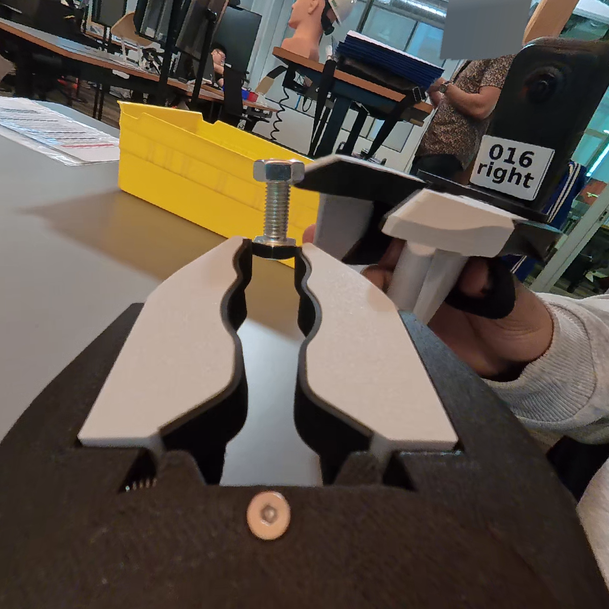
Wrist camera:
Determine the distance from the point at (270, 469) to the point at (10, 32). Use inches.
102.0 inches
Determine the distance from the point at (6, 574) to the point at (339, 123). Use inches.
71.2 inches
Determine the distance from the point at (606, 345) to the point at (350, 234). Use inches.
8.5 inches
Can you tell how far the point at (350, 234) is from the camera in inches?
7.3 inches
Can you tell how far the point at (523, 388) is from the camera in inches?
11.2 inches
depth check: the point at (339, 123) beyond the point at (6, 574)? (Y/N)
Y
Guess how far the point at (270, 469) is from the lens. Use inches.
7.9 inches
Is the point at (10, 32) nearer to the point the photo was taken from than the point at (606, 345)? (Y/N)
N
